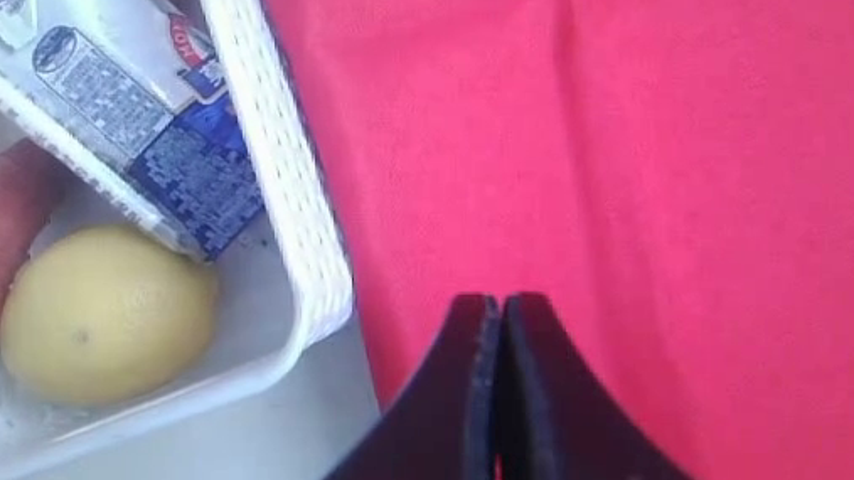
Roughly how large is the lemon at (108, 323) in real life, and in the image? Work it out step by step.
Physical span ≈ 5.8 cm
Edge pixels: (17, 278), (190, 365)
Span in the image = √((190 − 17)² + (365 − 278)²) = 194 px
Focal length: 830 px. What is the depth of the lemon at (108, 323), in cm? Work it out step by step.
Distance from the camera = focal length × physical span / span in the image = 830 × 5.8 / 194 = 24.8 cm
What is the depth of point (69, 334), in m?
0.246
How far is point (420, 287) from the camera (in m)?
0.252
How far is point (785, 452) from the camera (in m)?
0.250
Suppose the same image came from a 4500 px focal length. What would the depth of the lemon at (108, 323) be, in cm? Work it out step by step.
Distance from the camera = focal length × physical span / span in the image = 4500 × 5.8 / 194 = 134.5 cm
